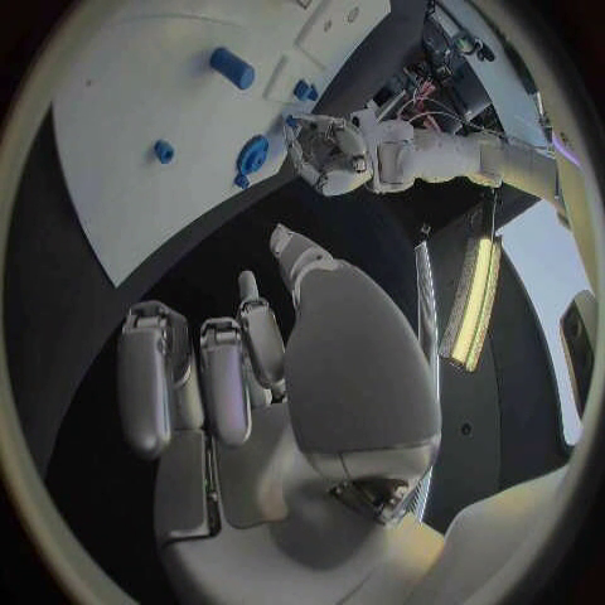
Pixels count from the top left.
Is the spot at column 180, row 184 or is the spot at column 227, row 170 the farther one from the camera?
=> spot at column 227, row 170
distance from camera to the spot at column 217, row 185 (centimetres)? Just the number.
=> 22.5
From the camera's viewpoint, is the spot at column 189, row 168 closer in than the spot at column 189, row 198?
=> Yes.
Please tell me the depth of the spot at column 189, row 169 as seen from the camera. Use centimetres. Just the number.
=> 15.1
What's the depth to the spot at column 189, row 156 (centimetres)? Just the number.
=> 13.8
What distance is there between the spot at column 189, row 198 and the spot at column 227, row 170 (centimetres)? Just the number.
=> 6.9
